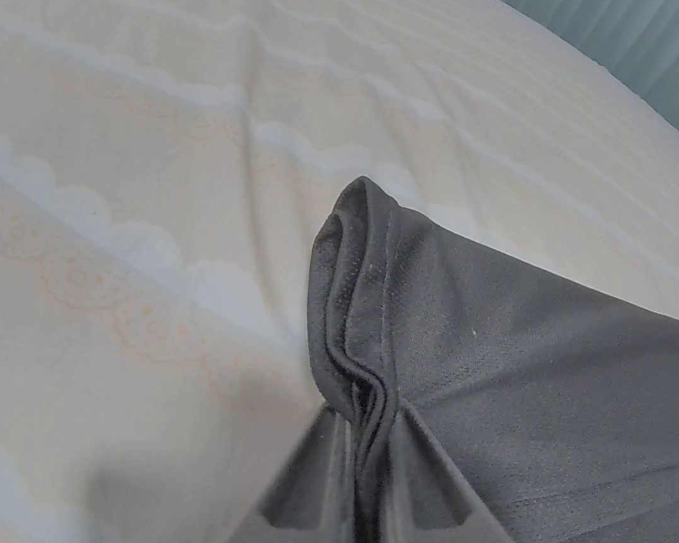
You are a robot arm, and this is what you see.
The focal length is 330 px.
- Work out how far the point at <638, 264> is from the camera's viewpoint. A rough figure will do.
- 17 cm
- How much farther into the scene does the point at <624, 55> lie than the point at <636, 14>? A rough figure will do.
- 15 cm
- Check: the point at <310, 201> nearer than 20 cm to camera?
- Yep
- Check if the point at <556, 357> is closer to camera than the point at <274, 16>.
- Yep
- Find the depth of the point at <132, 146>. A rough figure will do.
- 11 cm
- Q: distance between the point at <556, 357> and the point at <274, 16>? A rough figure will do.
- 28 cm
